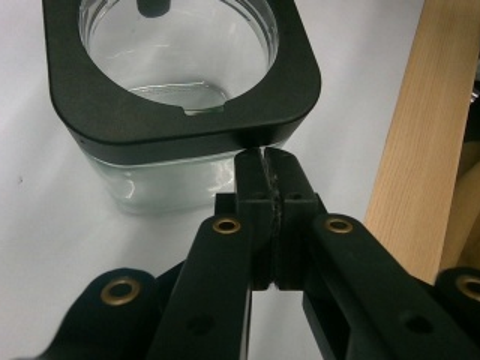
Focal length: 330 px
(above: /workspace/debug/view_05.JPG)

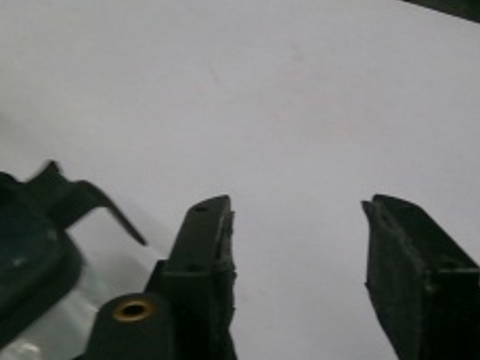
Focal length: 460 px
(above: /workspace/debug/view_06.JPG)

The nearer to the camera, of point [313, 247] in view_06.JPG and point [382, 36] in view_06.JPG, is point [313, 247] in view_06.JPG.
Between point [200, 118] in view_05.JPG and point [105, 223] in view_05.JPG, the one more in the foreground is point [200, 118] in view_05.JPG.
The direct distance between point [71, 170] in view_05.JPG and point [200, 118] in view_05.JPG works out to 0.101 m.
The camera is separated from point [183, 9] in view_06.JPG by 0.468 m.
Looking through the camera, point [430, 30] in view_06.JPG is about 0.401 m away.
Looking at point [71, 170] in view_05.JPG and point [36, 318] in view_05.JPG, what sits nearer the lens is point [36, 318] in view_05.JPG.
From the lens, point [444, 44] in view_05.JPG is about 0.263 m away.
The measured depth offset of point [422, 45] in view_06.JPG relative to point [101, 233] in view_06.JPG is 0.093 m.
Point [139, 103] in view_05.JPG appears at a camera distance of 0.083 m.
